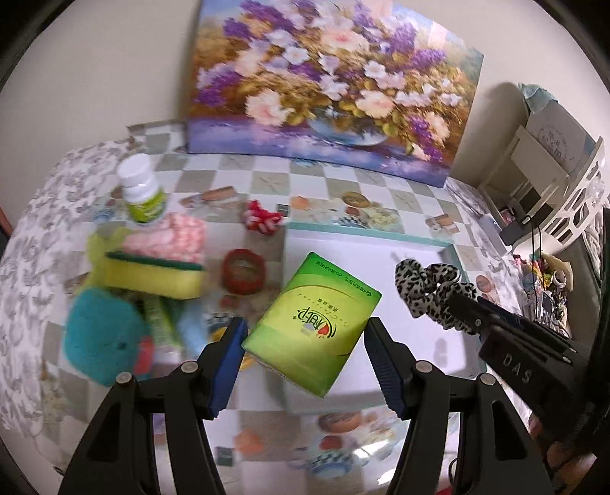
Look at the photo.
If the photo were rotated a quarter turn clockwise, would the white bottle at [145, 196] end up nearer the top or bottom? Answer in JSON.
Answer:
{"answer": "top"}
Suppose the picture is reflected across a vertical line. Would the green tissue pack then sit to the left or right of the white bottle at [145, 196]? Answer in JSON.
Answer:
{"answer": "left"}
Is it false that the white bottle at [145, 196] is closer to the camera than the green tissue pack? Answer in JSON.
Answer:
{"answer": "yes"}
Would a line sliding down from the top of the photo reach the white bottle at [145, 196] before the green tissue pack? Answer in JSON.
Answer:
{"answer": "yes"}
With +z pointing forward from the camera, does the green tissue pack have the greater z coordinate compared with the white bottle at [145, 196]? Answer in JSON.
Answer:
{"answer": "no"}
